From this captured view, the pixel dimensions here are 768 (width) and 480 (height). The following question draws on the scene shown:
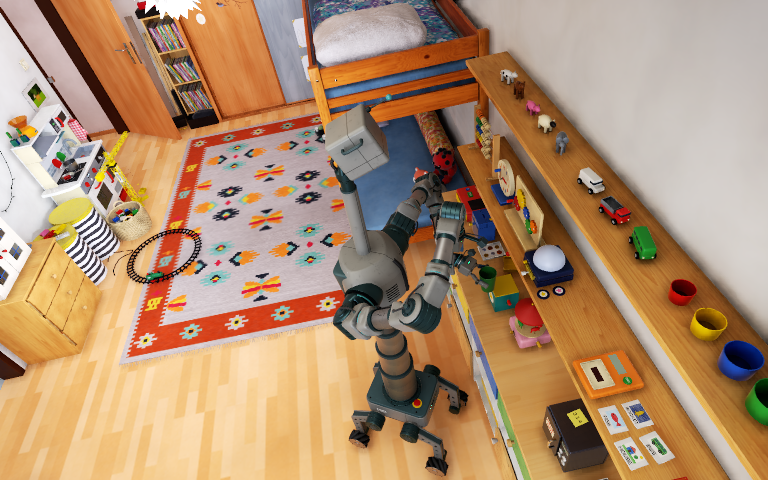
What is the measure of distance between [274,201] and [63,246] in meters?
1.626

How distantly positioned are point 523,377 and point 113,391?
8.620ft

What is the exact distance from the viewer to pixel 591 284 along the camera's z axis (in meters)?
1.751

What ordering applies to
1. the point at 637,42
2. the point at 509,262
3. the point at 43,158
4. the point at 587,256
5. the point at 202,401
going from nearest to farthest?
the point at 637,42 → the point at 587,256 → the point at 509,262 → the point at 202,401 → the point at 43,158

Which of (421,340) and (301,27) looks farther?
(301,27)

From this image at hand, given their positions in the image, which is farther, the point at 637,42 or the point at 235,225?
the point at 235,225

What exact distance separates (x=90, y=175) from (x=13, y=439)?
2162 millimetres

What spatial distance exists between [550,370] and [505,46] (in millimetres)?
1466

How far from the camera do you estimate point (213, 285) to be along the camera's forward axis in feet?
11.825

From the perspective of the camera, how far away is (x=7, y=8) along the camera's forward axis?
15.218 ft

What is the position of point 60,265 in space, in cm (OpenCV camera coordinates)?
(-226.3, 17.8, 329.3)

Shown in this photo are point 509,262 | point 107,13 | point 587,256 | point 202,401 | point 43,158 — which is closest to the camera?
point 587,256

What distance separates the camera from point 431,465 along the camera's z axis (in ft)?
7.714

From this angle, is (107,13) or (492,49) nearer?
(492,49)

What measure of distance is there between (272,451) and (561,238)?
192.9cm

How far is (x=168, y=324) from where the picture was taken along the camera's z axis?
3395 mm

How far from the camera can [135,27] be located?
5051mm

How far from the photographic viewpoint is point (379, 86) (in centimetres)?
250.3

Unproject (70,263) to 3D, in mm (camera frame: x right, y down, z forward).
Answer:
(-2266, 170, 3403)

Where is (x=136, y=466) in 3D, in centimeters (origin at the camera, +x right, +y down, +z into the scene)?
(-141.1, 129.2, 268.5)

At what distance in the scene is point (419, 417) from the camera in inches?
88.23

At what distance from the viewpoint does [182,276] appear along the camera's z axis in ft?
12.221

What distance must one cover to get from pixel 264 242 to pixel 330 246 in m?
0.579
